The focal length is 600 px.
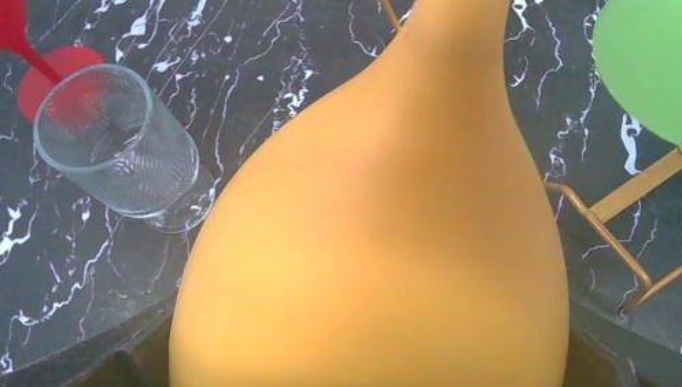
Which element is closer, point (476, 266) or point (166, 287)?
point (476, 266)

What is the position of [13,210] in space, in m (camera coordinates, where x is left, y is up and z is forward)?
(0.241, -0.013, 0.450)

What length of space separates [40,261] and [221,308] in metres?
0.396

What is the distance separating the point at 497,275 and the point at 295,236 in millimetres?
28

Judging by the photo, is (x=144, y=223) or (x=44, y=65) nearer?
(x=144, y=223)

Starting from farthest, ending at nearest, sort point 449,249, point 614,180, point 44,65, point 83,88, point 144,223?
point 44,65, point 144,223, point 614,180, point 83,88, point 449,249

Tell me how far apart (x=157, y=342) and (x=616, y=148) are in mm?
365

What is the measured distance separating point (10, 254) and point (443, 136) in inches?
17.48

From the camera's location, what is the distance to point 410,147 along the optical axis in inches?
2.83

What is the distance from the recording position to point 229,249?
87 mm

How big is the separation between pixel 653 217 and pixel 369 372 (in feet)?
1.157

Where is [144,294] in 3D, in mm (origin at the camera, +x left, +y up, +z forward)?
(132, -69, 407)

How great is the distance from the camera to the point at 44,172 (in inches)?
18.09

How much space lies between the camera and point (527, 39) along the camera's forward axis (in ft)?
1.437

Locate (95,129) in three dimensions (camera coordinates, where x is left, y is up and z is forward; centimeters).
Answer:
(14.7, 3.8, 36.6)

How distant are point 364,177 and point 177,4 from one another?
1.564 ft

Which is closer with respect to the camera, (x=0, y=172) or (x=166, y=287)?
(x=166, y=287)

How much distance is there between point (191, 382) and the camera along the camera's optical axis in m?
0.093

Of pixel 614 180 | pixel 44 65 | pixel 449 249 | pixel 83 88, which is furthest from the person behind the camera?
pixel 44 65

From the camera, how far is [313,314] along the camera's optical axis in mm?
78

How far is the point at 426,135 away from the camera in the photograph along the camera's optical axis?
71mm

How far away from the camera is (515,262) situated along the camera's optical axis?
0.082m

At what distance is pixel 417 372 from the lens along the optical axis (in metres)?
0.079
